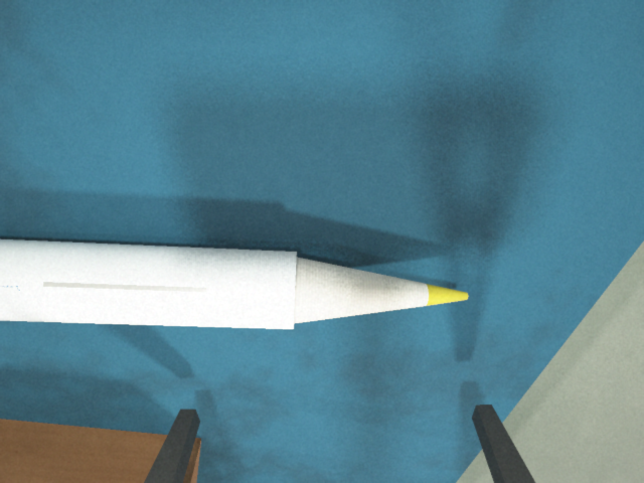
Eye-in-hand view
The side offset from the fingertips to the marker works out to 3 centimetres left.
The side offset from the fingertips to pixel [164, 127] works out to 3 centimetres left.
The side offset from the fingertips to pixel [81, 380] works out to 7 centimetres left.
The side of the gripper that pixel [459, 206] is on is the right.
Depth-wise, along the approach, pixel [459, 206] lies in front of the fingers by 1 centimetre.
